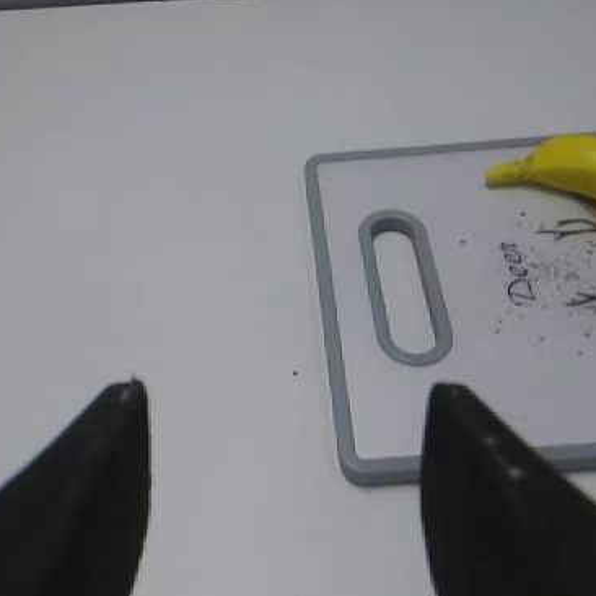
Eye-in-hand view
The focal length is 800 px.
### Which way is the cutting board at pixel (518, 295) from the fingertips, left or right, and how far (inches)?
right: 5.2 inches

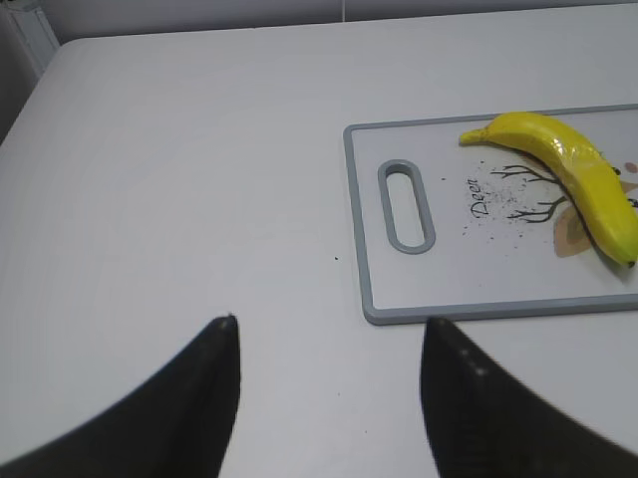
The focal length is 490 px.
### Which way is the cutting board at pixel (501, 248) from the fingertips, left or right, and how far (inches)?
right: 5.7 inches

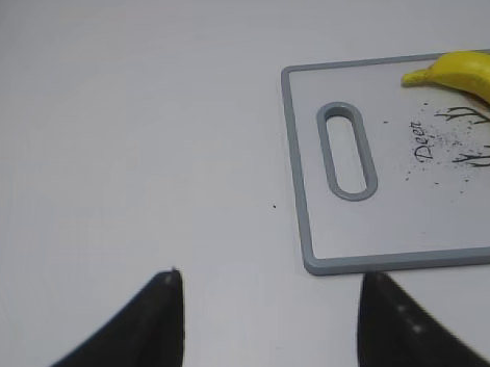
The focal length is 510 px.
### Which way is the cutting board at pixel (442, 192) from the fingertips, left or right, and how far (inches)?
right: 5.5 inches

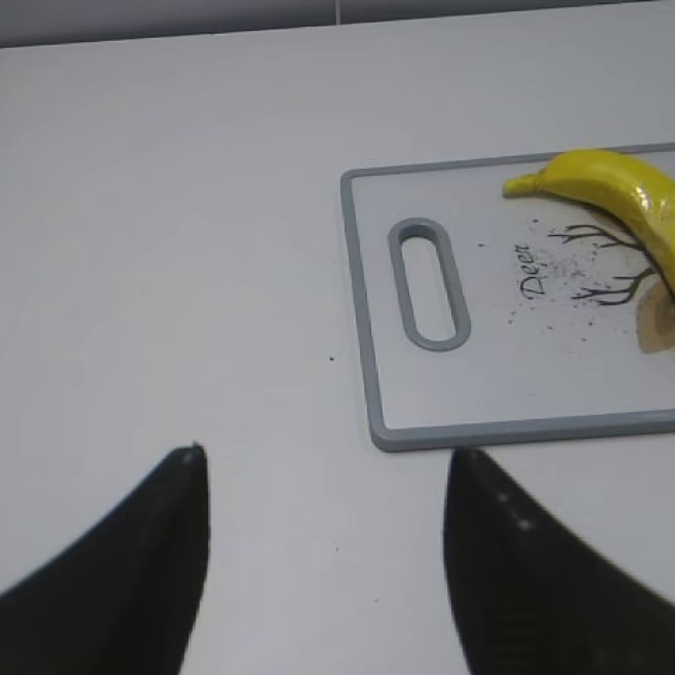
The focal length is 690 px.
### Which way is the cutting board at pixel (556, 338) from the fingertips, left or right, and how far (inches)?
right: 5.4 inches

